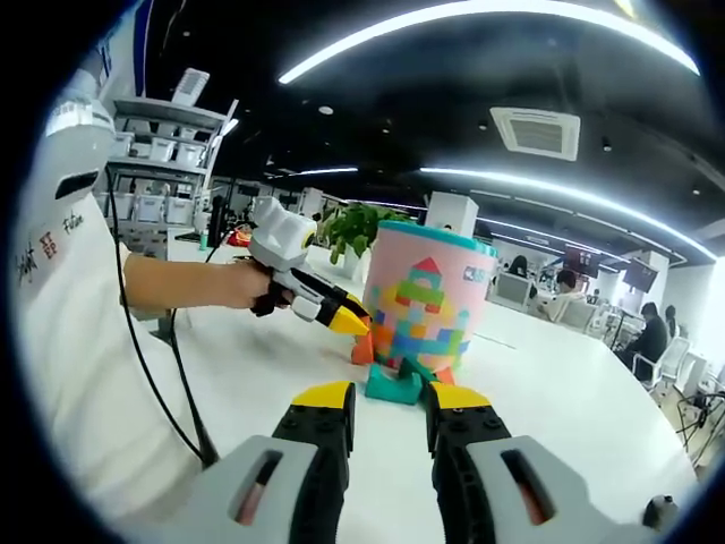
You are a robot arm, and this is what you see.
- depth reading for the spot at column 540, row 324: 82.1 centimeters
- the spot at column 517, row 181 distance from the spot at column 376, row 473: 445.7 centimeters
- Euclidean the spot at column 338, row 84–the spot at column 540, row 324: 320.0 centimeters
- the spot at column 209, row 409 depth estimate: 14.7 centimeters
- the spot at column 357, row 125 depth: 325.4 centimeters
